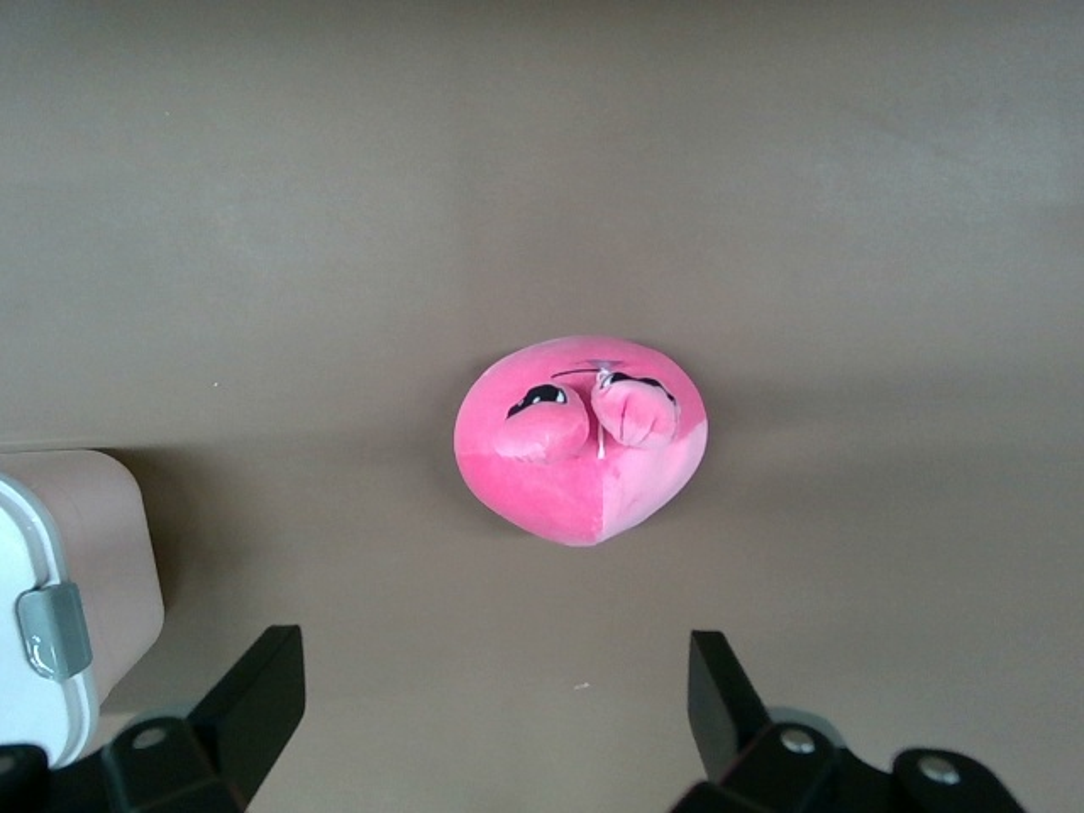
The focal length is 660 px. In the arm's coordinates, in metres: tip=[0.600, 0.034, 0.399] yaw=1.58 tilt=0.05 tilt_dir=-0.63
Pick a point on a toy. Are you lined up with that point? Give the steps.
Toy: at (581, 432)
Going straight down, the gripper lands at: (536, 449)
Gap right in the image ≈ 0.027 m
Gap up in the image ≈ 0.010 m
Image right, in the arm's axes = (cos(yaw), sin(yaw)) = (cos(1.58), sin(1.58)) = (-0.009, 1.000)
Image up, in the arm's axes = (-sin(yaw), cos(yaw)) = (-1.000, -0.009)
Move = gap right * image right + gap up * image up = 0.027 * (-0.009, 1.000) + 0.010 * (-1.000, -0.009) = (-0.010, 0.027) m
Target = tip + move = (0.600, 0.034) + (-0.010, 0.027) = (0.590, 0.061) m
Length of the move = sqrt((-0.010)^2 + 0.027^2) = 0.029 m
Lined up (within 0.02 m)? 0.029 >= 0.02, so no
